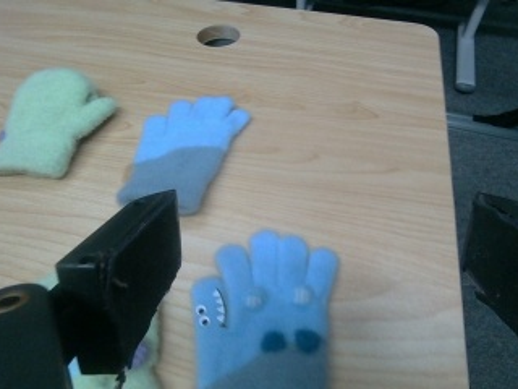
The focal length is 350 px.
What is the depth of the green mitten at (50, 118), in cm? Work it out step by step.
Real size: about 10.2 cm
Opposite edges: (7, 174), (84, 76)
Size in the image = sqrt((84 - 7)^2 + (174 - 76)^2) = 125 px
Depth = focal length * real size / size in the image = 350 * 10.2 / 125 = 28.6 cm
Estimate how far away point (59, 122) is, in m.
0.280
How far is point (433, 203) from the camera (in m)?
0.258
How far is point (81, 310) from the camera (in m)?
0.064
